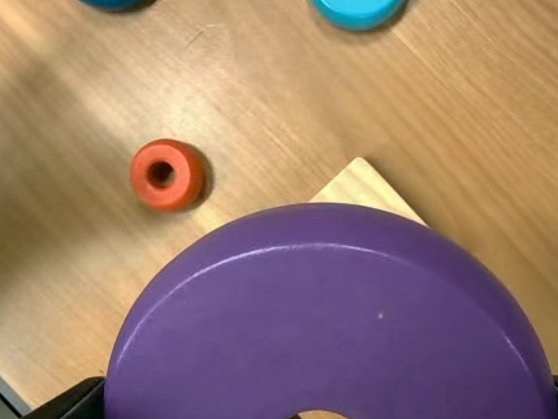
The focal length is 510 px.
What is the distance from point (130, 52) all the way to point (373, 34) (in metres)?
0.15

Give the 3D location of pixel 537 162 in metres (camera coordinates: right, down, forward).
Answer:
(0.155, -0.029, 0.290)

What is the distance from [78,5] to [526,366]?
34.2cm

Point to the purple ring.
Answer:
[332,350]

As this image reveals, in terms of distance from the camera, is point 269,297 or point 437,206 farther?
point 437,206

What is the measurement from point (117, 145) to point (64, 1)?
9.6 centimetres

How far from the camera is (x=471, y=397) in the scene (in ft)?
0.23

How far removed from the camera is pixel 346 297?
7.1 centimetres

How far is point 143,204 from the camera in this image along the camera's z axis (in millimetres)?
331

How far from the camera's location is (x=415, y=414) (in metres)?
0.07

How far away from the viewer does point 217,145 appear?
32.1 cm

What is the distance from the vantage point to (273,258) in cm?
7.1

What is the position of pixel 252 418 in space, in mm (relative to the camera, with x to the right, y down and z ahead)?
(-4, 32, 78)

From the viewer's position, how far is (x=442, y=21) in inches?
11.61

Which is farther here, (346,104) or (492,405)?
(346,104)

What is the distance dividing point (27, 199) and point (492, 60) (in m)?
0.30

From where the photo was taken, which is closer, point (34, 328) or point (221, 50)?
point (221, 50)

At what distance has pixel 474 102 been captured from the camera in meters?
0.29
